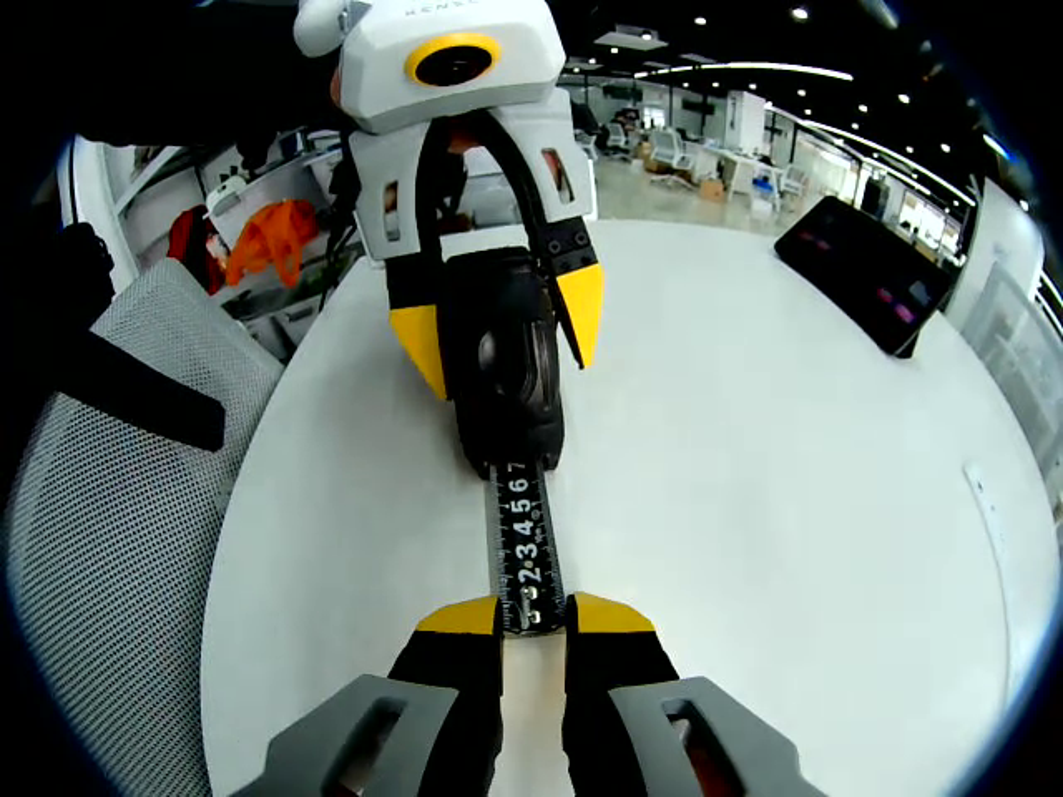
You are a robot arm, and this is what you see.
> Estimate how far from the lens the black tape measure is.
approximately 12.6cm
> In the real world, how wide is the black tape measure?
approximately 2.2cm
